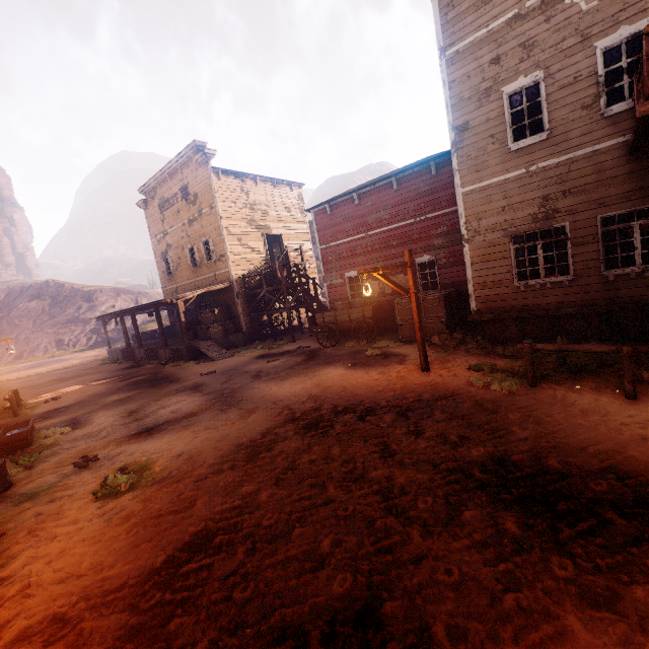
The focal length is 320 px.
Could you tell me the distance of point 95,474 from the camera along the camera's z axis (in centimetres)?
637

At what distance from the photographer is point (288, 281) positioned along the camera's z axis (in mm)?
23734

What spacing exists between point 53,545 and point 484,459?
6056 mm

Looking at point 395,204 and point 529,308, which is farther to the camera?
point 395,204

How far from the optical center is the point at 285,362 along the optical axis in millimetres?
13688

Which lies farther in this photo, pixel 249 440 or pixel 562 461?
pixel 249 440

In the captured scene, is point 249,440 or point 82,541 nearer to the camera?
point 82,541

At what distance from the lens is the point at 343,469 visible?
5.00 m

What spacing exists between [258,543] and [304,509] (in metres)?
0.70

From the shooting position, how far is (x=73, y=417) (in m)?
11.0

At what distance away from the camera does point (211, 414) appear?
8.71 meters

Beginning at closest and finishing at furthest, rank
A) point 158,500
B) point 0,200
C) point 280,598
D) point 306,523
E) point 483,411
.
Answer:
point 280,598 → point 306,523 → point 158,500 → point 483,411 → point 0,200

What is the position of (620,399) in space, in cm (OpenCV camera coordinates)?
(513, 129, 563)

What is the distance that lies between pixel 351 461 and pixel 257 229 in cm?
1967

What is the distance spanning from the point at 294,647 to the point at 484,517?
228 cm

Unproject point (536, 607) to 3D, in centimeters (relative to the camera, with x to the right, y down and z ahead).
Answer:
(169, 226, 258)

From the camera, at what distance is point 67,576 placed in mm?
3820

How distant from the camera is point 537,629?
2.44 metres

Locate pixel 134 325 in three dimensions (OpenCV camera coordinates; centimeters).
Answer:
(-1308, 3, 2233)

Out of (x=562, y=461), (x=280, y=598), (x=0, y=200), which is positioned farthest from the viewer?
(x=0, y=200)

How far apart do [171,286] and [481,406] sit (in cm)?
2507

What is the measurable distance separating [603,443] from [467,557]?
290cm

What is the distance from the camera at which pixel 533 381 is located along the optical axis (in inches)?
264
